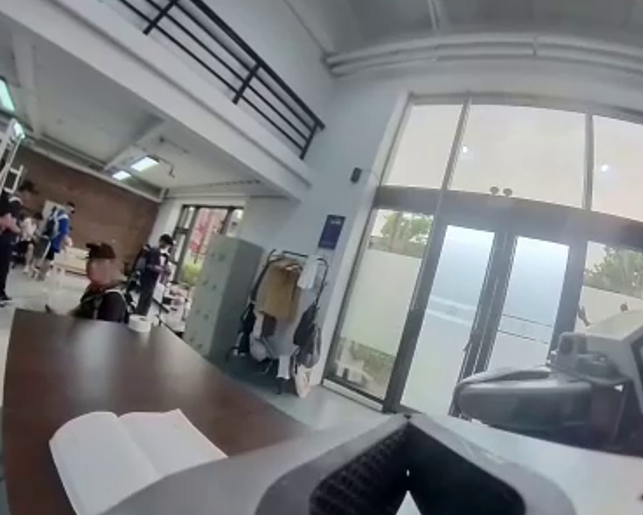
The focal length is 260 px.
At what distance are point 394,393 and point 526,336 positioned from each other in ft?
5.182

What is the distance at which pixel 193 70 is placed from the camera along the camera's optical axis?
2661 mm

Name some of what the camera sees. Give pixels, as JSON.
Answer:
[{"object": "book", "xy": [126, 454]}]

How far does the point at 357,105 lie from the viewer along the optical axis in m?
3.894

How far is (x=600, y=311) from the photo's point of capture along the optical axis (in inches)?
62.60

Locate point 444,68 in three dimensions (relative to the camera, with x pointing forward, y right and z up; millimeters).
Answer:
(3161, 1600, 2843)

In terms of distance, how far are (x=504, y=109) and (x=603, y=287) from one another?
2.644m

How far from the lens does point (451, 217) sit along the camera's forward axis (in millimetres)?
2782

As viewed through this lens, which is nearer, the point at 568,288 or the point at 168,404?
the point at 168,404

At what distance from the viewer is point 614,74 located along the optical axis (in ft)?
5.130

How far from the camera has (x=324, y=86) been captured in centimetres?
408.4

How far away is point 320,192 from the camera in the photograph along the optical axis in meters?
3.734

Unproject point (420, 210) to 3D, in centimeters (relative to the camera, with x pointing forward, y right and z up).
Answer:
(305.4, 118.0, 60.2)

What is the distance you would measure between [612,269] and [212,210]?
6769 mm

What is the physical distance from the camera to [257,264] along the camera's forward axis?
13.045 ft

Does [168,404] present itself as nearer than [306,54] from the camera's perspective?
Yes

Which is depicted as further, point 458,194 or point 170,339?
point 458,194

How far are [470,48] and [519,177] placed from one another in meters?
1.966
